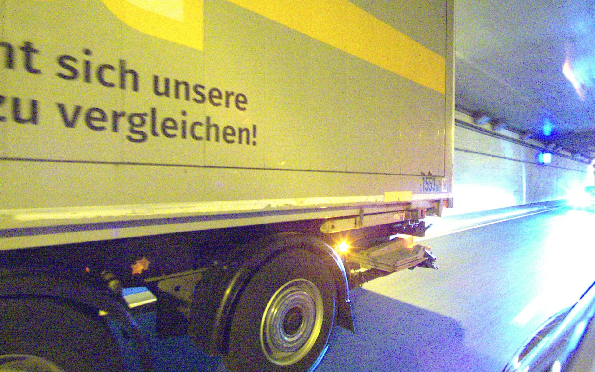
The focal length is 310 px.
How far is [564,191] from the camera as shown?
27.0 m

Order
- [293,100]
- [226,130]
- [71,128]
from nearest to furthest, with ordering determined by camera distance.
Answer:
1. [71,128]
2. [226,130]
3. [293,100]

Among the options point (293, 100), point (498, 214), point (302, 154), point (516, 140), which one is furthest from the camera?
point (516, 140)

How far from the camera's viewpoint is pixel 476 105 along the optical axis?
12885 mm

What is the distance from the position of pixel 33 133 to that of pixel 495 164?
18.7 metres

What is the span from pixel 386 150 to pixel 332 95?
31.9 inches

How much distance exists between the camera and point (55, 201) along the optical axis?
1.27 meters

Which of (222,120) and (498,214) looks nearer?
(222,120)

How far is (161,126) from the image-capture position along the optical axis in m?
1.48

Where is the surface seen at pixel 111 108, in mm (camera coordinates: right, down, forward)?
(-828, -322, 1400)

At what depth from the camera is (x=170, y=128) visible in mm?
1530

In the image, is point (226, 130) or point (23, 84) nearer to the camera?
point (23, 84)

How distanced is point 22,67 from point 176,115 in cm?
65

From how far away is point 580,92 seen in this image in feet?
36.1

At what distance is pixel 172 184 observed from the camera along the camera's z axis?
1478 millimetres

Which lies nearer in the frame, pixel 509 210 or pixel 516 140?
pixel 509 210

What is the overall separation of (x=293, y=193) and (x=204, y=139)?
0.67 m

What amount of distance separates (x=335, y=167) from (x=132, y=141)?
147 centimetres

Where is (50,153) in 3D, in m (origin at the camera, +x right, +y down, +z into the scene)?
(-1.00, -0.11, 1.27)

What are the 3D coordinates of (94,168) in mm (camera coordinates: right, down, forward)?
(-908, -61, 1404)

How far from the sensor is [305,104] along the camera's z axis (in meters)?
2.21

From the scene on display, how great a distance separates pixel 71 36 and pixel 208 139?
0.71m

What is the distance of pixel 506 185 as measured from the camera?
55.9 feet
